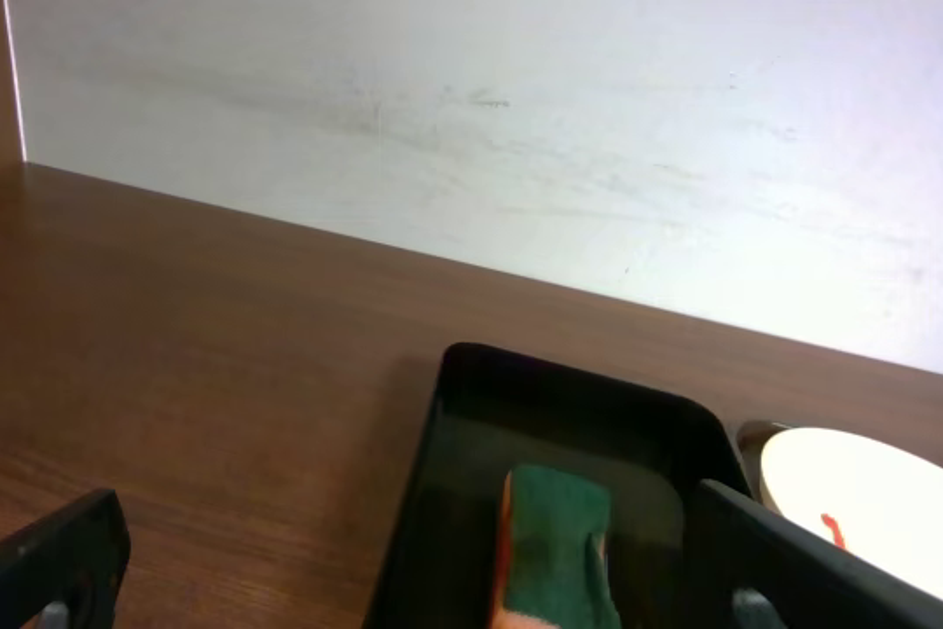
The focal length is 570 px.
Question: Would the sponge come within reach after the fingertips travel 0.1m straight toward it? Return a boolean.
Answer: False

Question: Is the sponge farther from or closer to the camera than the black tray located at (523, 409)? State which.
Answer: Closer

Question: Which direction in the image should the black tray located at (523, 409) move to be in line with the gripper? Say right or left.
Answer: Left

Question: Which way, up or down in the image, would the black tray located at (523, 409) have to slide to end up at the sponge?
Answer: Down

